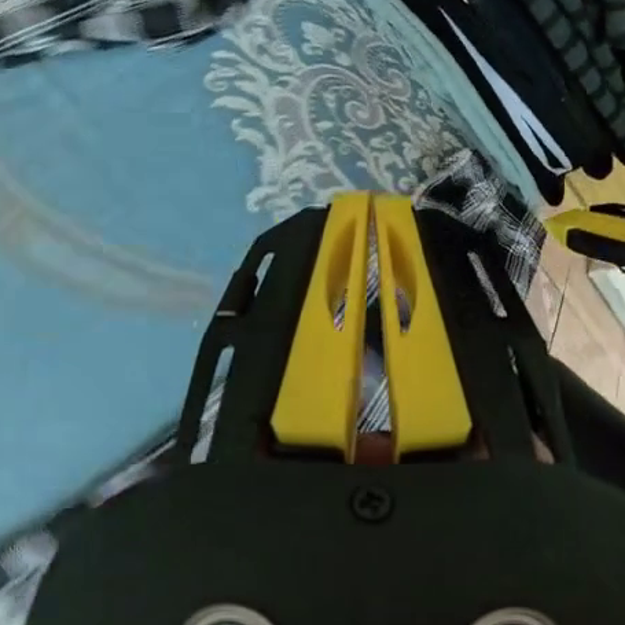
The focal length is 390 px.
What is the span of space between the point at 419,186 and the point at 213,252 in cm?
27.0

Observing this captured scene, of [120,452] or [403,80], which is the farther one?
[403,80]

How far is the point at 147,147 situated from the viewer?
12.36 inches

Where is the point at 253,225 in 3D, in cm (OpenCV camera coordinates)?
(-5.5, -7.8, 34.9)

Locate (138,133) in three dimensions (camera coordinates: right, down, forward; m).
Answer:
(-0.166, -0.153, 0.311)

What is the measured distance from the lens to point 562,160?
1.457 ft

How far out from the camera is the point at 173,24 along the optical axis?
0.322 meters

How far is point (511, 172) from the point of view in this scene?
497mm

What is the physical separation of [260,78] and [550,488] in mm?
437

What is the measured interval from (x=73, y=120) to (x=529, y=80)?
535 millimetres

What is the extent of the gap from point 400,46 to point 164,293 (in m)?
0.477

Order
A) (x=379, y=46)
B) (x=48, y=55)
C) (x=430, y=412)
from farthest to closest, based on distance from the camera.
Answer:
(x=379, y=46), (x=48, y=55), (x=430, y=412)

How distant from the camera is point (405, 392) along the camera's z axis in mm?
73

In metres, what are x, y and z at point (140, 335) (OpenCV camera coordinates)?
(-0.136, 0.023, 0.297)

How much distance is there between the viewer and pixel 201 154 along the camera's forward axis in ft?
1.099

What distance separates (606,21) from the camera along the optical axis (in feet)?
0.792

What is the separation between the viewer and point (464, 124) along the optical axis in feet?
1.621

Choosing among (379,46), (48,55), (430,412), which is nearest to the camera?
(430,412)

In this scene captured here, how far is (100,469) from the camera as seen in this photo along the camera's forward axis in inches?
10.80

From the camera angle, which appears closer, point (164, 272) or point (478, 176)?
point (164, 272)

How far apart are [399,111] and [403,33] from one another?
132mm

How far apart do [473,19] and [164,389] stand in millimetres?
541

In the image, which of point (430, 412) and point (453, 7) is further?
point (453, 7)
